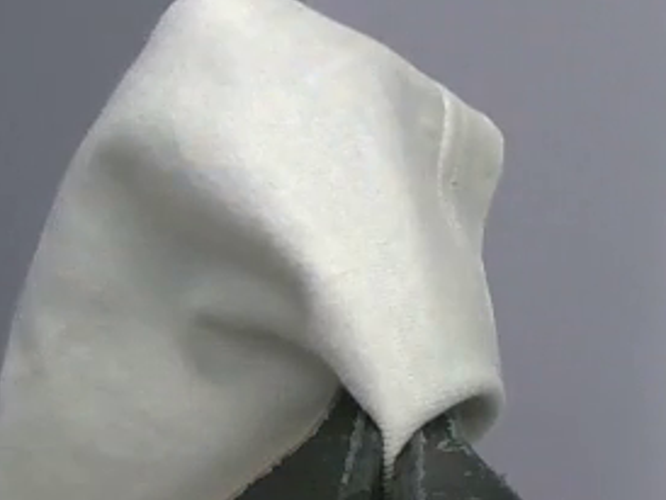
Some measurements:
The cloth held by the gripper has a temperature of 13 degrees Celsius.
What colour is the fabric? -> White or off-white
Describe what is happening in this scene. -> A piece of soft cloth with a visible seam is pinched between the dark, worn tips of a gripper at the bottom of the view. The cloth bulges and folds above the grip, filling much of the picture. Behind it is a plain, greyish-purple background.
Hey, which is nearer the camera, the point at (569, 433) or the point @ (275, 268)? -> point @ (275, 268)
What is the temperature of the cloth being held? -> 13 degrees Celsius
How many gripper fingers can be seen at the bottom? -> Two
